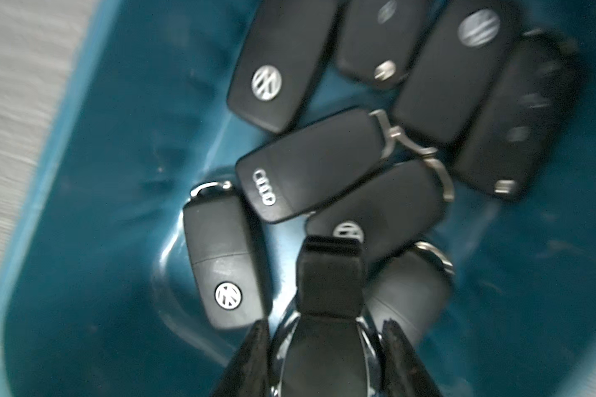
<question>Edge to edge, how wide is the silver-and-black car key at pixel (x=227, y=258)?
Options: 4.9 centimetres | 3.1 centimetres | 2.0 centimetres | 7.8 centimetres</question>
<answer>3.1 centimetres</answer>
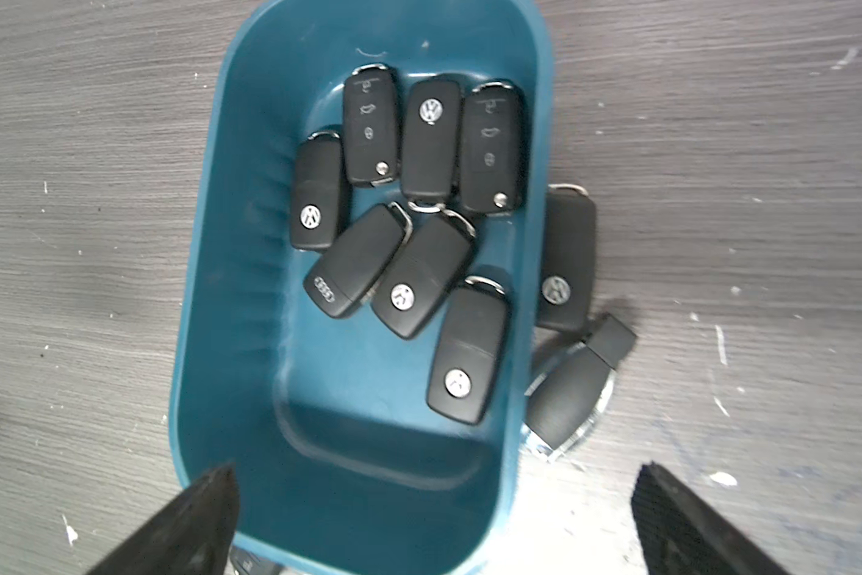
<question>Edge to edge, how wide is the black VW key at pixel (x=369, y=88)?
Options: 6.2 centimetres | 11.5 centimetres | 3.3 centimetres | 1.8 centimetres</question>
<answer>3.3 centimetres</answer>
